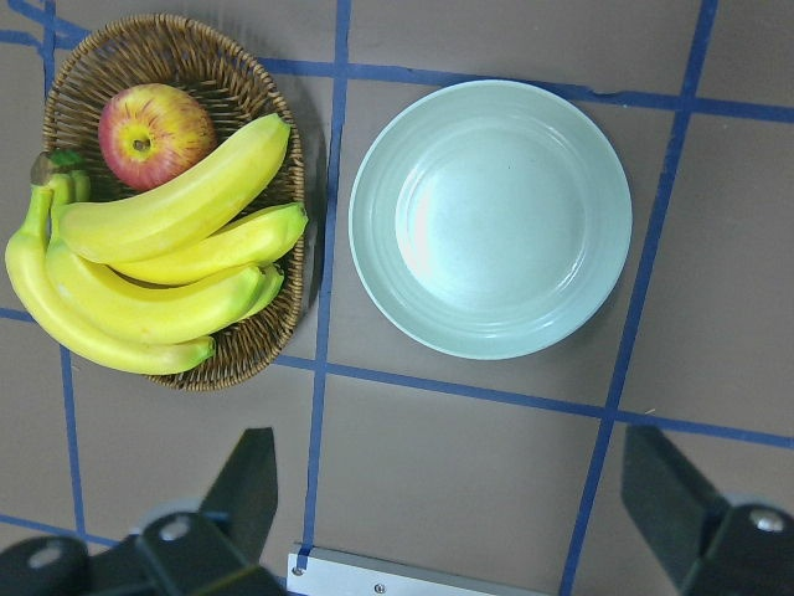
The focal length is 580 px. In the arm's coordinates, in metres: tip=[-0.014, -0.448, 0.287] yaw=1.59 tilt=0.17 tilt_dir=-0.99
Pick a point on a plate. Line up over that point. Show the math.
Plate: at (489, 224)
Going straight down, the gripper lands at: (484, 237)
Offset right in the picture ≈ 0.003 m
Offset up in the picture ≈ 0.009 m
Picture right, in the arm's axes = (cos(yaw), sin(yaw)) = (cos(1.59), sin(1.59)) = (-0.019, 1.000)
Picture up, in the arm's axes = (-sin(yaw), cos(yaw)) = (-1.000, -0.019)
Move = offset right · picture right + offset up · picture up = 0.003 · (-0.019, 1.000) + 0.009 · (-1.000, -0.019) = (-0.009, 0.003) m
New position = tip + move = (-0.014, -0.448) + (-0.009, 0.003) = (-0.023, -0.445) m
Distance to move = √((-0.009)² + 0.003²) = 0.009 m
Lined up before moving (within 0.02 m)? 0.009 < 0.02, so yes
